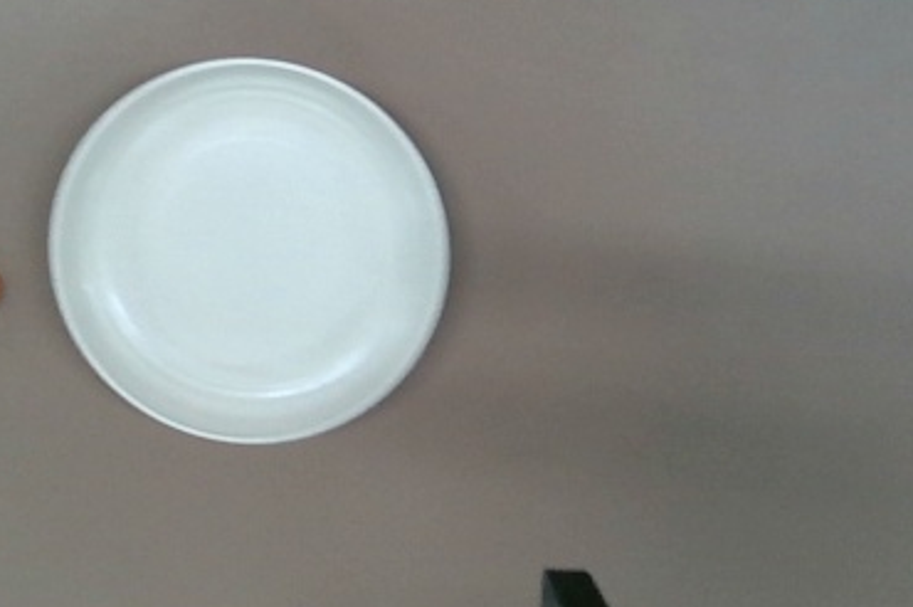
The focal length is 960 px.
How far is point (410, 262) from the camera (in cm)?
48.9
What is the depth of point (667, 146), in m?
0.489
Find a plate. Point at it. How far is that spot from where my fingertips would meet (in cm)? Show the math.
Where the fingertips would meet: pixel (269, 590), depth ~ 16.4 cm
Plate: pixel (252, 252), depth ~ 50.0 cm
Ahead = object depth - fingertip depth = 50.0 - 16.4 = 33.6 cm
Right of the fingertips ~ -3.0 cm
Down from the fingertips ~ -5.5 cm
Straight-line distance = sqrt(ahead**2 + right**2 + down**2) = sqrt(33.6**2 + (-3.0)**2 + (-5.5)**2) = 34.2 cm
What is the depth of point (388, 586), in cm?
54.5
